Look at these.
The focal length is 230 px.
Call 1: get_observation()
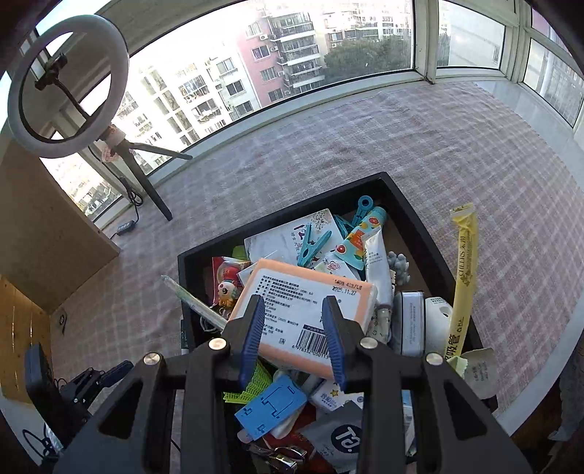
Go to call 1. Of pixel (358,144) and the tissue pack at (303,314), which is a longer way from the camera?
pixel (358,144)
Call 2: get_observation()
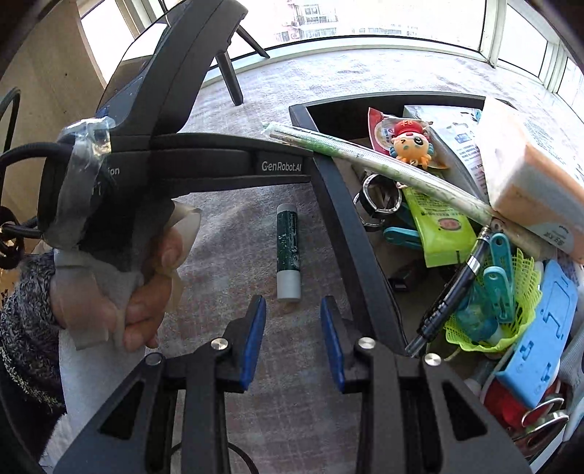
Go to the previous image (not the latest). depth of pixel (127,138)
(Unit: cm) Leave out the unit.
36.7
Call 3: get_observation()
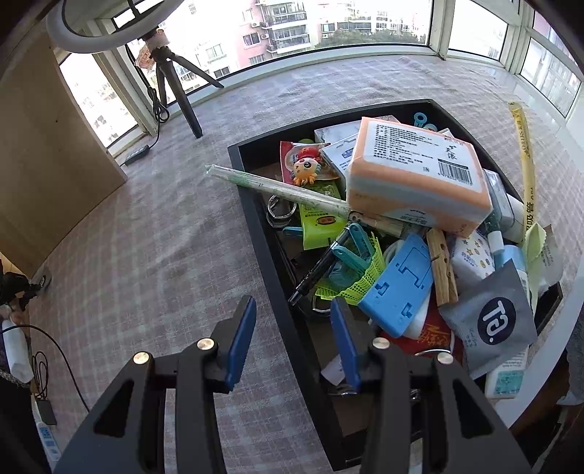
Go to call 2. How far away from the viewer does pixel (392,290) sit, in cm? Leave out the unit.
12.5
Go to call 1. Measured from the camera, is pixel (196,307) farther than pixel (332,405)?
Yes.
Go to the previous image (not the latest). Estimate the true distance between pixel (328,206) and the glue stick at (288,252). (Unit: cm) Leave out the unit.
3.9
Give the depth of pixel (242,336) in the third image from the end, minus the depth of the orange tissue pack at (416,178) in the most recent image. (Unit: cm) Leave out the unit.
-4.1
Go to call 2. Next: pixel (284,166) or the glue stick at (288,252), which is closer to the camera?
pixel (284,166)
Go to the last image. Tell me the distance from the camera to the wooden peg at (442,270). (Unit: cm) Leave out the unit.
12.9
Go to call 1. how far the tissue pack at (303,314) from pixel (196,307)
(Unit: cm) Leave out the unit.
14.7
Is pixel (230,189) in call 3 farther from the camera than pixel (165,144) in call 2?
Yes.
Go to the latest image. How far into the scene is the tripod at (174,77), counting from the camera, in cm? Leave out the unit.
25.3
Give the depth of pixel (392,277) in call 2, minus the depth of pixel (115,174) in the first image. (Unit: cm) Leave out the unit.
-24.0
